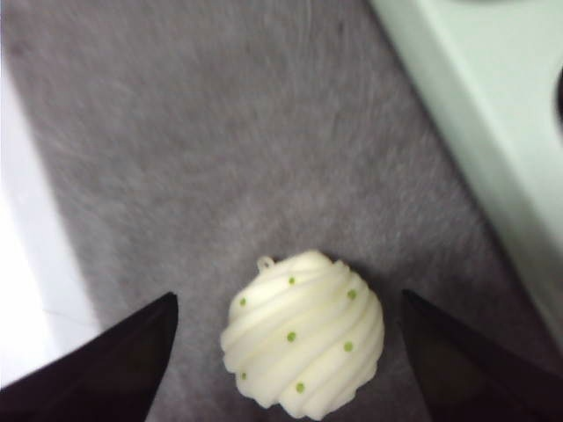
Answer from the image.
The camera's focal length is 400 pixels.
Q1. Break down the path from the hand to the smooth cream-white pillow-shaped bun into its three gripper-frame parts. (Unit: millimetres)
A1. 3mm right; 14mm down; 0mm back

